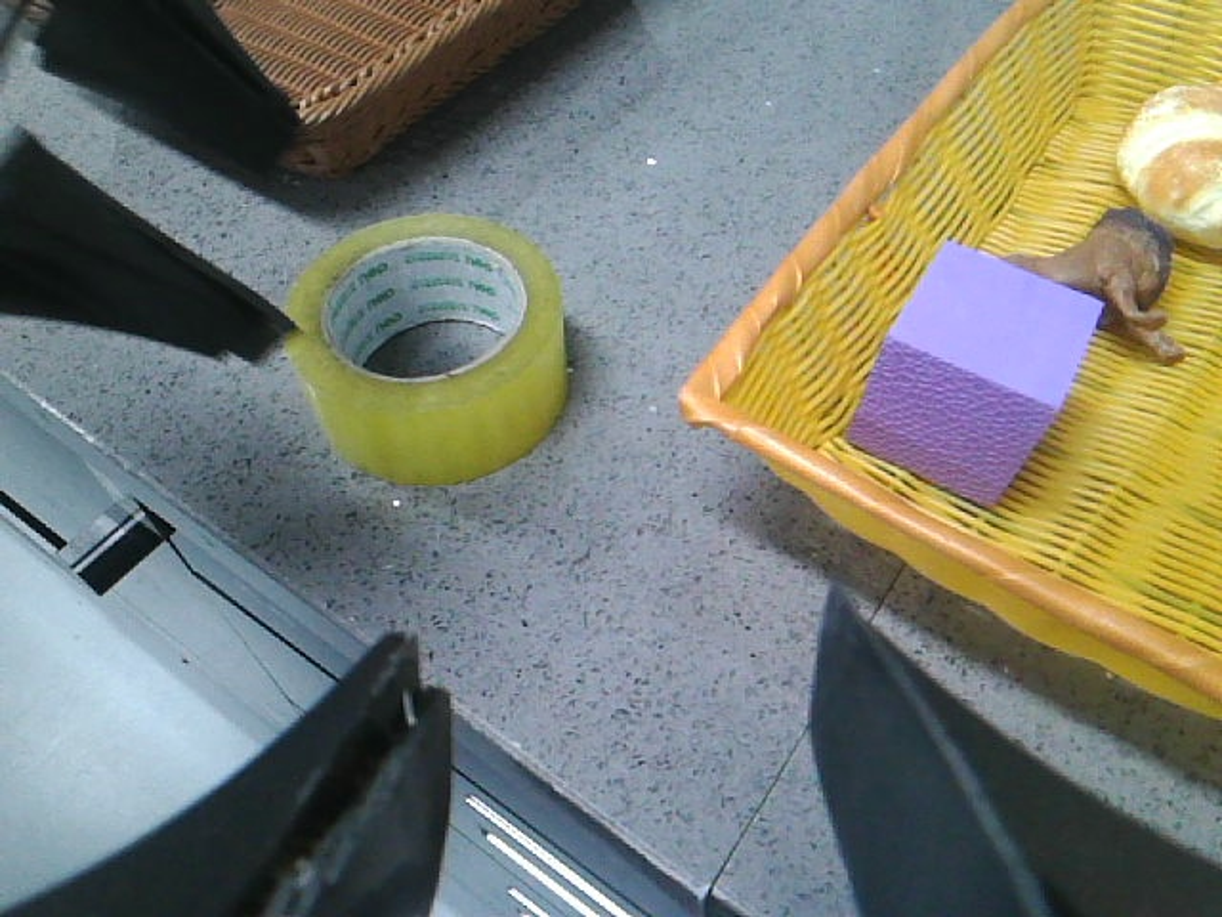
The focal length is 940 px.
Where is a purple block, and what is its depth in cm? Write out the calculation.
Location: (986, 344)
Edges: (928, 476), (1019, 268)
Apparent size = sqrt((1019 - 928)^2 + (476 - 268)^2) = 227 px
True size: about 8.1 cm
Distance from the camera = focal length * true size / apparent size = 940 * 8.1 / 227 = 33.5 cm
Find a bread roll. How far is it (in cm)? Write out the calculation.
Location: (1169, 157)
Edges: (1169, 88), (1169, 228)
Apparent size = 228 - 88 = 140 px
True size: about 6.7 cm
Distance from the camera = focal length * true size / apparent size = 940 * 6.7 / 140 = 45.0 cm
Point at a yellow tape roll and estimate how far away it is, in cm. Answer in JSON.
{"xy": [409, 272], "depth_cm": 40.9}
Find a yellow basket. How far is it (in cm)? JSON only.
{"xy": [1096, 554], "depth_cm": 34.0}
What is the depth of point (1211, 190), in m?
0.413
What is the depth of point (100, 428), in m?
0.401
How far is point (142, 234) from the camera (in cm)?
22.9
